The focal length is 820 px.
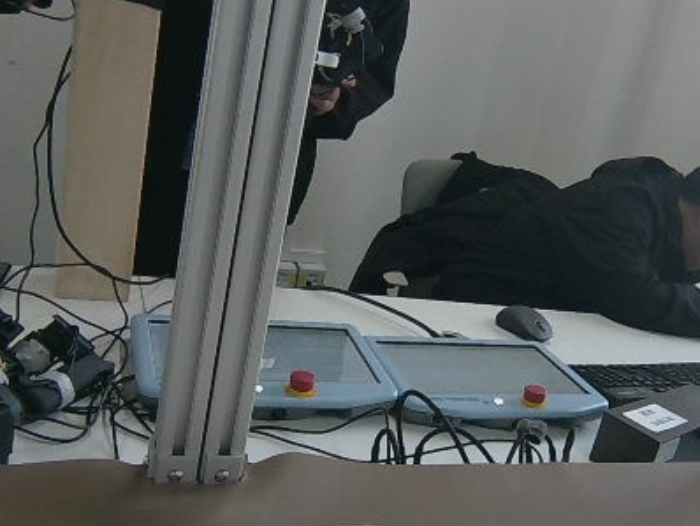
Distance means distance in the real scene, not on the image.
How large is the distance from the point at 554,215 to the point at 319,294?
61.6 centimetres

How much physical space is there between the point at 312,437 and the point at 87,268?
44.1cm

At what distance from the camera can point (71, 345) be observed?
0.920 m

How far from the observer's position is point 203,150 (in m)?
0.544

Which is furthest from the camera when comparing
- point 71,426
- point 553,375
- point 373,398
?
point 553,375

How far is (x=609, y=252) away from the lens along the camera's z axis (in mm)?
1585

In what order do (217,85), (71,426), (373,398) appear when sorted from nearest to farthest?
(217,85), (71,426), (373,398)

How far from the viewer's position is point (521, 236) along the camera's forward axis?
1.758 m

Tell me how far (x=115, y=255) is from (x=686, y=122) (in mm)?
1599

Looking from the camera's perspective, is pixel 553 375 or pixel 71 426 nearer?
pixel 71 426

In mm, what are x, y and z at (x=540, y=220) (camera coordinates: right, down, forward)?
(409, -91, 1734)

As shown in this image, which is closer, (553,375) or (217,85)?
(217,85)

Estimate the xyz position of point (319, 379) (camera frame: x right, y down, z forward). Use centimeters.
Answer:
(-3.7, 13.9, 98.3)

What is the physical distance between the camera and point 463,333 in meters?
1.324

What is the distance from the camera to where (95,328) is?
107.3 centimetres

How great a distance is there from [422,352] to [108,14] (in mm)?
584

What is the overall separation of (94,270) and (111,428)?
34.5 cm

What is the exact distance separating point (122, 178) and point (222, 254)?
611 mm

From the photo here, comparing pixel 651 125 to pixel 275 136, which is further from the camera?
pixel 651 125

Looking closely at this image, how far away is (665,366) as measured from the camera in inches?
50.79

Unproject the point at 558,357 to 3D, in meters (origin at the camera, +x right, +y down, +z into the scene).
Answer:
(0.336, 0.153, 1.291)

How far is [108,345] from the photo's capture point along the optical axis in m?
1.032

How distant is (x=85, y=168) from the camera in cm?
111.0
